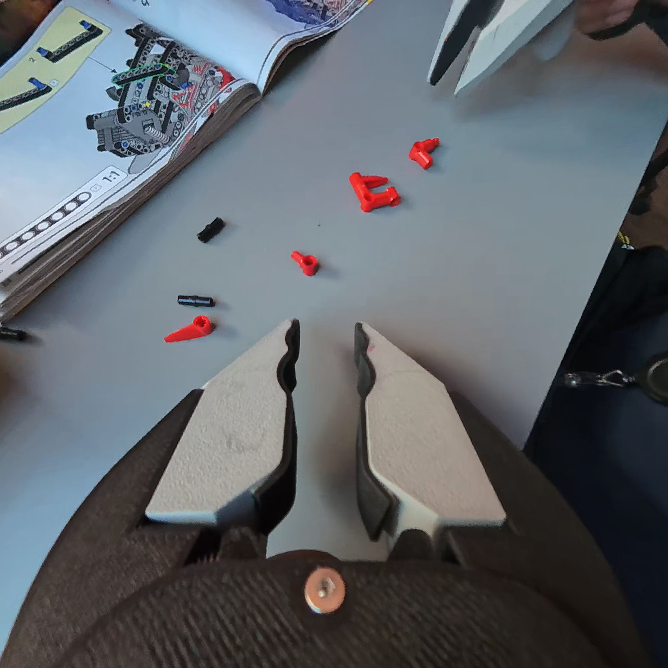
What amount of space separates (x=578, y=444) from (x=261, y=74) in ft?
1.027

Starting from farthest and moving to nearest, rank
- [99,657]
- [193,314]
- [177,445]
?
[193,314], [177,445], [99,657]

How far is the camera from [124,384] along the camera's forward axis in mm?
150

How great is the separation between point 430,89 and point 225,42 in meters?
0.140

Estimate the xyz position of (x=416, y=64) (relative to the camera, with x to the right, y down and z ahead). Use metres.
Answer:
(0.060, -0.193, 0.259)

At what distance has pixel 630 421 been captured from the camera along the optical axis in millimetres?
200

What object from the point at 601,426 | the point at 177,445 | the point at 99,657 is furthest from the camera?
the point at 601,426

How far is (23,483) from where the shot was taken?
130 mm

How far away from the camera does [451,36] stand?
0.691ft

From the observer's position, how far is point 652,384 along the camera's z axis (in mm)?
196

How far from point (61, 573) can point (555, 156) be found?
314mm

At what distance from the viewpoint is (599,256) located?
21.1 cm

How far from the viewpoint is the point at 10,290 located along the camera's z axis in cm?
14.8

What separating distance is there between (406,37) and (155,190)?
0.224 m

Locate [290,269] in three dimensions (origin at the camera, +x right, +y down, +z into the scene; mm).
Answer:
(-24, -34, 183)

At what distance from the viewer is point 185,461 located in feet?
0.235

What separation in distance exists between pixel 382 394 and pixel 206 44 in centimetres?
26.1

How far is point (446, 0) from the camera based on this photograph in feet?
0.964

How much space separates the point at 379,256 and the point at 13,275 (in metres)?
0.176

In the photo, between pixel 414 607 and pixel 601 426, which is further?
pixel 601 426

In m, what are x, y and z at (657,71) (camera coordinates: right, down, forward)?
(0.260, -0.209, 0.290)

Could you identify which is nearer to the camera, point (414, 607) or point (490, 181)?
point (414, 607)
